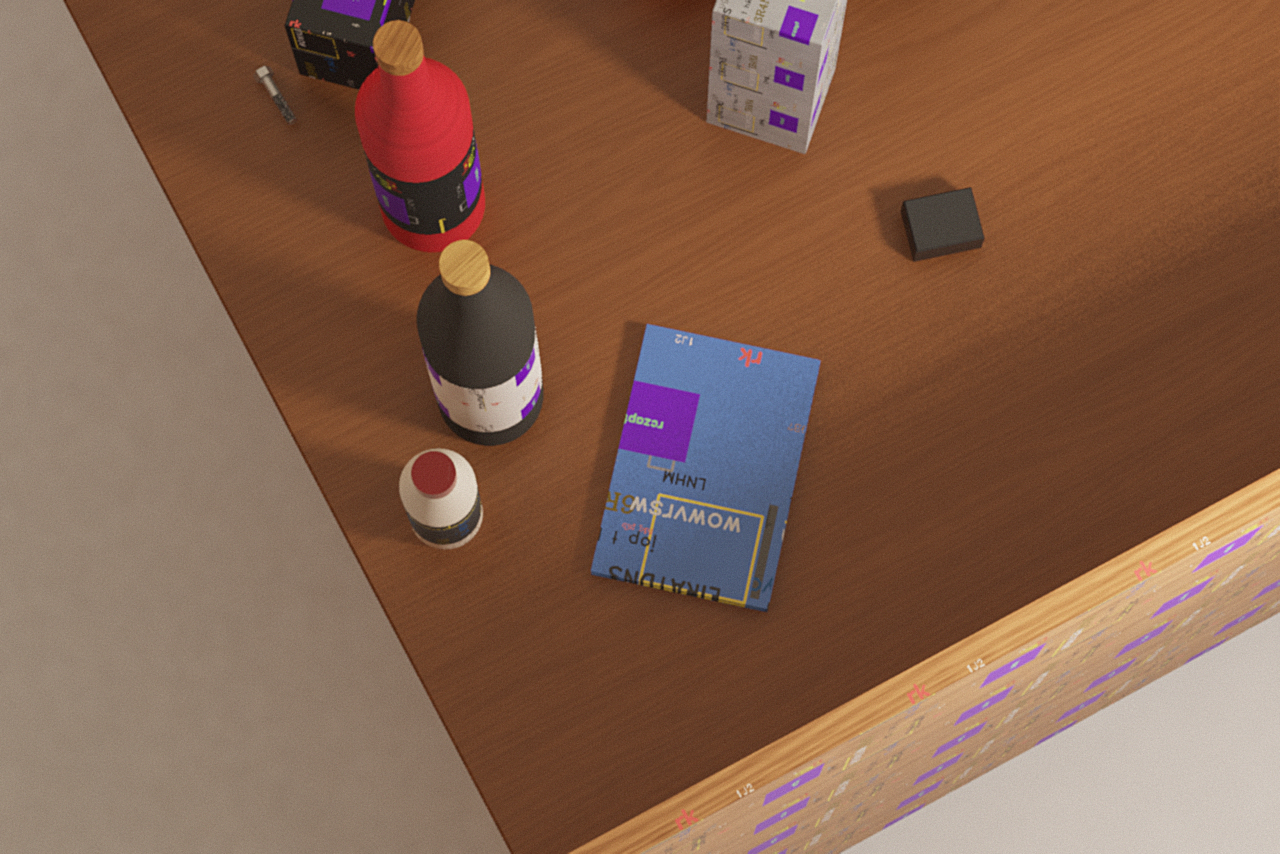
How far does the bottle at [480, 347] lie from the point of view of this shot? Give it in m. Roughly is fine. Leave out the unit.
1.8
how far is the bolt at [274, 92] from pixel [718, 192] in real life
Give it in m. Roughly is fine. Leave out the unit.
0.3
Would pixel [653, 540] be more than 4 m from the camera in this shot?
no
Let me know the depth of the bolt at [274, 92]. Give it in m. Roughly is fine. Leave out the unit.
2.1
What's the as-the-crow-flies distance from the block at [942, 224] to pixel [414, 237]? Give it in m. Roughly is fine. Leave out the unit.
0.4
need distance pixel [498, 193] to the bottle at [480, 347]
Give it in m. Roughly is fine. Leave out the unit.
0.3
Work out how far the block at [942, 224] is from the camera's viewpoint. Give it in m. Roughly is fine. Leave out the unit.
2.0
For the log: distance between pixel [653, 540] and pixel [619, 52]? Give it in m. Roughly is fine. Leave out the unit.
0.4
